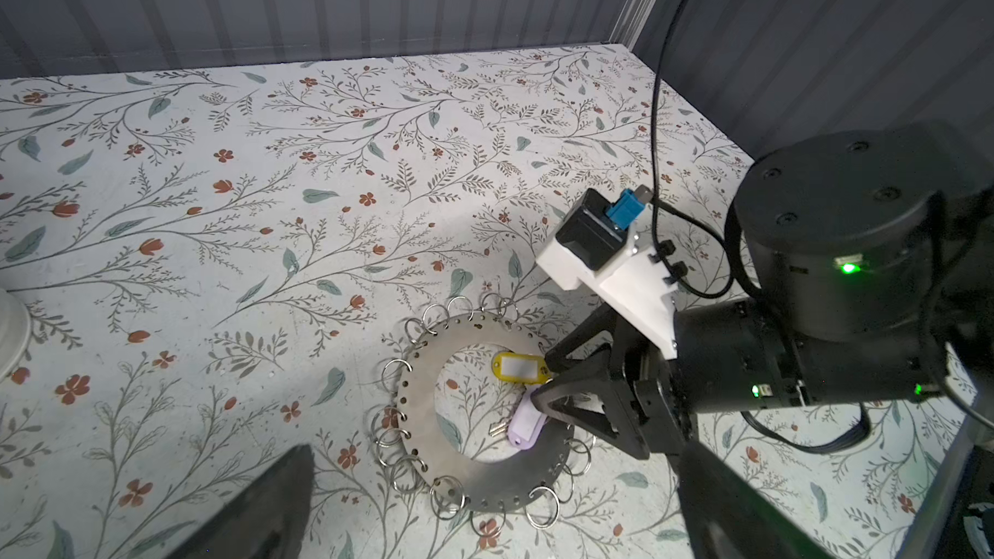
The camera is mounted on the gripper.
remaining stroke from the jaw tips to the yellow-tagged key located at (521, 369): 17.0 cm.
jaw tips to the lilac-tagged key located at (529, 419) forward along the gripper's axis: 13.9 cm.
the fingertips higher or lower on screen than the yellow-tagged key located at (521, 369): Lower.
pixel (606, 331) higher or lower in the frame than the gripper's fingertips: Higher.
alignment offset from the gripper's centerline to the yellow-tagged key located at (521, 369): 2.5 cm to the right and 12.8 cm down.
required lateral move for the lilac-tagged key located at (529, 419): Right.
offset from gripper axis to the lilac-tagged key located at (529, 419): 2.9 cm to the right and 14.6 cm down.
